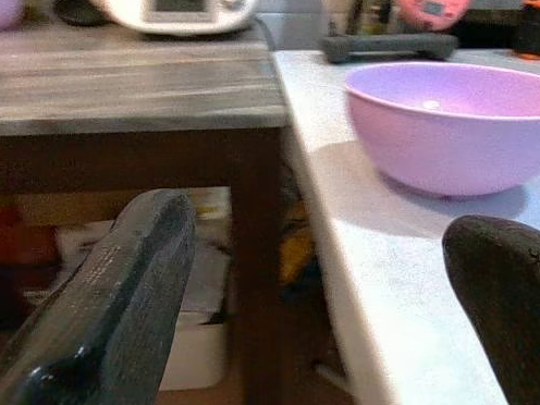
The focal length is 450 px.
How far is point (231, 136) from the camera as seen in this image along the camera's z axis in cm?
43.6

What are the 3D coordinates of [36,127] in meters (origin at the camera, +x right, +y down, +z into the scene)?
(-0.213, -0.069, 0.412)

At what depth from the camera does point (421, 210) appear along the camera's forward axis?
252 mm

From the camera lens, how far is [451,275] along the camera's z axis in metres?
0.100

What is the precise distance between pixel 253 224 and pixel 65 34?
0.567m

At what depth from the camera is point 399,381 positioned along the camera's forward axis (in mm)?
152

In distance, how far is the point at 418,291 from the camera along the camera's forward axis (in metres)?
0.192

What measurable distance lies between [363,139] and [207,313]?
0.647 meters

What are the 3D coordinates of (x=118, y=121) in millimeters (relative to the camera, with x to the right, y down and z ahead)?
(-140, -75, 413)

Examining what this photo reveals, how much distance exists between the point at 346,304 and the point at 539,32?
64.1cm

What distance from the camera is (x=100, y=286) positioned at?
65mm

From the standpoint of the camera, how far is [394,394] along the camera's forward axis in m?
0.148

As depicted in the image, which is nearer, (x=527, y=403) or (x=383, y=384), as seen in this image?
(x=527, y=403)

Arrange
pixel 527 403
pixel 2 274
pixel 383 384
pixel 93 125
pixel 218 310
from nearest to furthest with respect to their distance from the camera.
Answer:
pixel 527 403
pixel 383 384
pixel 93 125
pixel 218 310
pixel 2 274

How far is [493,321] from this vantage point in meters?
0.082

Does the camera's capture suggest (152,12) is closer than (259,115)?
No

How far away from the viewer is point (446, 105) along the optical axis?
31.4cm

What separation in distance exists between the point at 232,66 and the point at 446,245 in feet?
1.701

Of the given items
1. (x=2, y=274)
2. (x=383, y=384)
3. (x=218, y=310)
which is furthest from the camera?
(x=2, y=274)

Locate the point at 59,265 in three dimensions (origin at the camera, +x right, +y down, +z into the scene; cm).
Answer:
(-49.7, 14.7, 107.0)

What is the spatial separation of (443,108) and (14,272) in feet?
3.486

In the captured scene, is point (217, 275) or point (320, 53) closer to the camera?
point (320, 53)

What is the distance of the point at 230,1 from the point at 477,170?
2.016 feet
